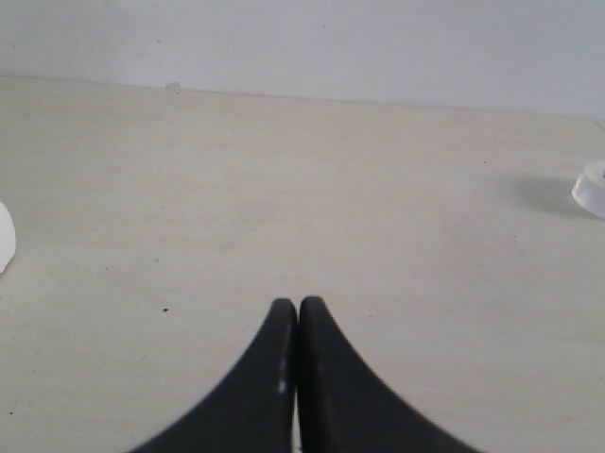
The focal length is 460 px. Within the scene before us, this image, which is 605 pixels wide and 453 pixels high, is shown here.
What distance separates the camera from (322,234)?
422 mm

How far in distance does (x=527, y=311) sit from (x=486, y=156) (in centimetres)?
25.0

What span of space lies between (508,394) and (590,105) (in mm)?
501

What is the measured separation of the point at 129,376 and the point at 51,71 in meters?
0.558

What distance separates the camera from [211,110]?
634 millimetres

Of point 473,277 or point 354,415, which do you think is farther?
point 473,277

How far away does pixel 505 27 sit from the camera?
0.585 meters

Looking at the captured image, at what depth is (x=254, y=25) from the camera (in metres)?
0.616

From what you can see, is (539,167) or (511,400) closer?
(511,400)

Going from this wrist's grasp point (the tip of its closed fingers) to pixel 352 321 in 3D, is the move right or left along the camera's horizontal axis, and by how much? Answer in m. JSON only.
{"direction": "right", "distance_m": 0.038}

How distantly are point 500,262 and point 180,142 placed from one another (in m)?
0.373

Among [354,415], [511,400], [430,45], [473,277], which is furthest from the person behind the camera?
[430,45]

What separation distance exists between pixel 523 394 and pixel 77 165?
0.463 m

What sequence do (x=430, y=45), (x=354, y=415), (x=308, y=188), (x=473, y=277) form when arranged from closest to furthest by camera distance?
(x=354, y=415), (x=473, y=277), (x=308, y=188), (x=430, y=45)

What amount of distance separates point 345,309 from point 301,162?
222mm

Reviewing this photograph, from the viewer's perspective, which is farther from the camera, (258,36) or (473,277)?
(258,36)

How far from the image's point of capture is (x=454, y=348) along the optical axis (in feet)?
1.067

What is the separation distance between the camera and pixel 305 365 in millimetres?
93

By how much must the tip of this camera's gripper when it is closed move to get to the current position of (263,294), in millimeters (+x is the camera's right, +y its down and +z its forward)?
(-28, 36, 238)

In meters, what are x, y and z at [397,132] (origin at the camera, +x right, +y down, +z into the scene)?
(0.125, -0.096, 0.603)

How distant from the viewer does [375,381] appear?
0.079 metres

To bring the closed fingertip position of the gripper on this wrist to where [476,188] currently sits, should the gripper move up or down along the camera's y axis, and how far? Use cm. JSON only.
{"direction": "up", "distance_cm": 5.2}

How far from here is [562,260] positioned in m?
0.407

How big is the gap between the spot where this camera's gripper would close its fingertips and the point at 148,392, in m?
0.209

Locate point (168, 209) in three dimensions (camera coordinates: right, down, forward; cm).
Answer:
(-12.6, 0.2, 44.6)

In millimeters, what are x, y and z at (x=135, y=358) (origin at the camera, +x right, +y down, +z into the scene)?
(-108, 99, 308)

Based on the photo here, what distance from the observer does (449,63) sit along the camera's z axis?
0.620 metres
